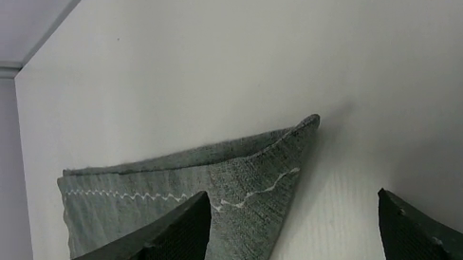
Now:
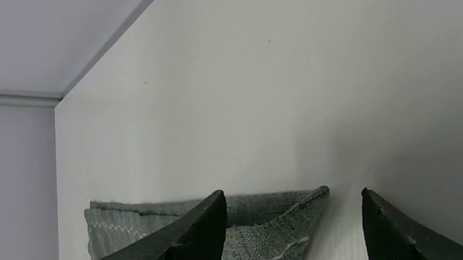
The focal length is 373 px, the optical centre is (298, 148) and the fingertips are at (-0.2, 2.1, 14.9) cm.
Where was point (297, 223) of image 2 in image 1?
[289, 152]
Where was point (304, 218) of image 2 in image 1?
[295, 147]
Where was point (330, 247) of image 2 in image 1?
[320, 178]
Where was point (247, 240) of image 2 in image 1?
[239, 172]
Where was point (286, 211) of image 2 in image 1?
[279, 139]
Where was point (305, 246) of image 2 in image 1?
[295, 177]
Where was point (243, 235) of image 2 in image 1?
[236, 167]
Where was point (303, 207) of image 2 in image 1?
[295, 134]
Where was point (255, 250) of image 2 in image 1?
[248, 181]
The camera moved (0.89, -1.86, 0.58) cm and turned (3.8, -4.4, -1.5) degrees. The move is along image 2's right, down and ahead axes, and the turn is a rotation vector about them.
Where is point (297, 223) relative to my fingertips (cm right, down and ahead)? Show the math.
In image 1: (289, 152)
Lens distortion: small
Without the rotation = (289, 152) rotated by (-3.8, 4.4, 1.5) degrees = (317, 177)
Disparity in y = 177 - 223 = -46 px
Pixels from centre = 177 - 148 = 29 px
Depth = (focal length * move down - pixels from centre * move ahead) / disparity = (373 * (-1.86) - 29 * 0.58) / (-46) = (-693.78 - 16.82) / (-46) = -710.6 / (-46) = 15.4 cm
Right of the camera = (x - centre x) * depth / focal length = (297 - 298) * 15.4 / 373 = 0.0 cm
Down from the camera = (y - centre y) * depth / focal length = (223 - 148) * 15.4 / 373 = 3.1 cm
From the fingertips = (right, down, depth) - fingertips = (0.0, 3.1, 15.4) - (-0.2, 2.1, 14.9) = (0.2, 1.0, 0.5) cm
Between the fingers? maybe
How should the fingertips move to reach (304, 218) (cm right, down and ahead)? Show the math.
In image 1: (295, 147)
Lens distortion: small
Without the rotation = (295, 147) rotated by (-3.8, 4.4, 1.5) degrees = (323, 172)
Disparity in y = 172 - 218 = -46 px
Pixels from centre = 172 - 148 = 24 px
Depth = (focal length * move down - pixels from centre * move ahead) / disparity = (373 * (-1.86) - 24 * 0.58) / (-46) = (-693.78 - 13.92) / (-46) = -707.7 / (-46) = 15.4 cm
Right of the camera = (x - centre x) * depth / focal length = (304 - 298) * 15.4 / 373 = 0.2 cm
Down from the camera = (y - centre y) * depth / focal length = (218 - 148) * 15.4 / 373 = 2.9 cm
From the fingertips = (right, down, depth) - fingertips = (0.2, 2.9, 15.4) - (-0.2, 2.1, 14.9) = (0.4, 0.8, 0.5) cm
Between the fingers? yes
